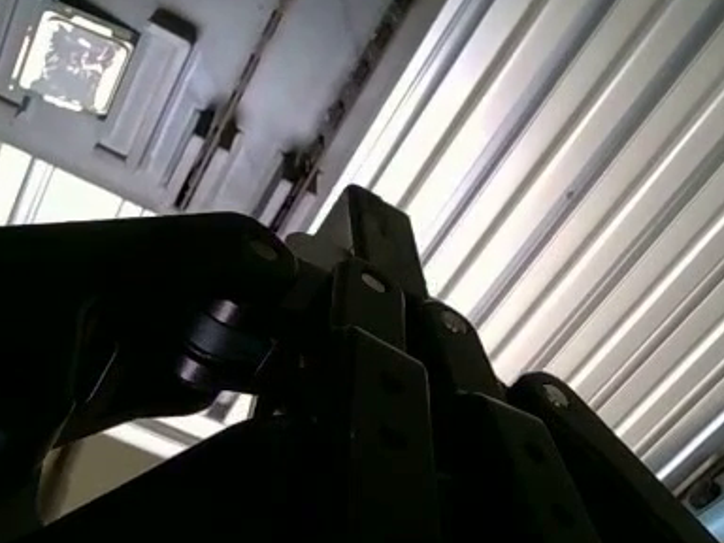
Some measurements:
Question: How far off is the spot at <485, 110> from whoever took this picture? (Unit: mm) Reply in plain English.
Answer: Roughly 291 millimetres from the viewpoint.

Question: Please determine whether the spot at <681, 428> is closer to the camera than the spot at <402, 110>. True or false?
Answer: False

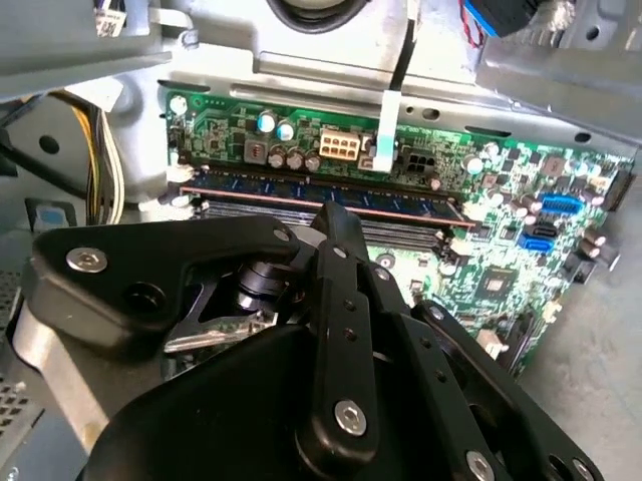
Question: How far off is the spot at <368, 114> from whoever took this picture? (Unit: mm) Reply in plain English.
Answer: Roughly 199 millimetres from the viewpoint.

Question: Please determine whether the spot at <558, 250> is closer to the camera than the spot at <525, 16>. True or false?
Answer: False

